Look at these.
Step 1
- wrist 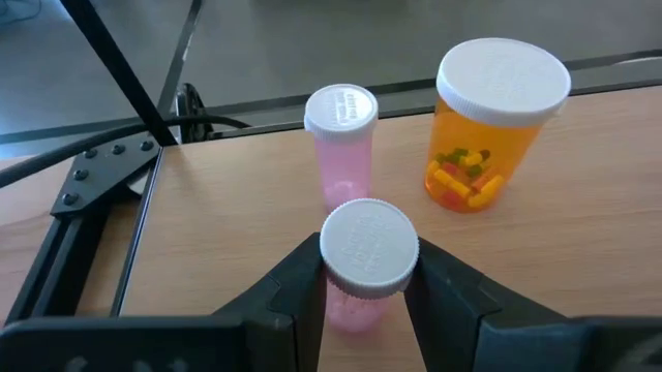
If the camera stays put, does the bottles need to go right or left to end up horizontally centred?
Left.
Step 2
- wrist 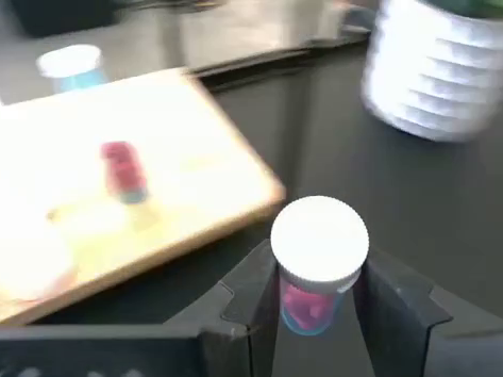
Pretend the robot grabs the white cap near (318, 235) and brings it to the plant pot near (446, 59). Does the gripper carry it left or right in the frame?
Right.
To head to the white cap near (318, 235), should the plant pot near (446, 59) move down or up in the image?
Down.
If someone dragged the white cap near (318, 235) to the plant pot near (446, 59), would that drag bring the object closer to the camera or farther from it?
Farther.
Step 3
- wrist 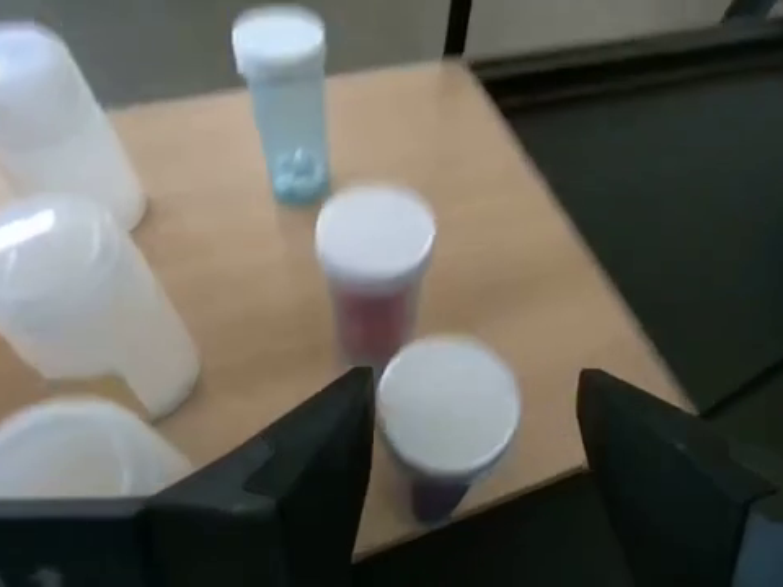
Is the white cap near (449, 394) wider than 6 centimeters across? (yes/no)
No.
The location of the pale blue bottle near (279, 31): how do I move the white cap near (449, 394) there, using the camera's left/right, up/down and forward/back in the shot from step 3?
Left 4.8 centimeters, up 9.6 centimeters and forward 5.8 centimeters.
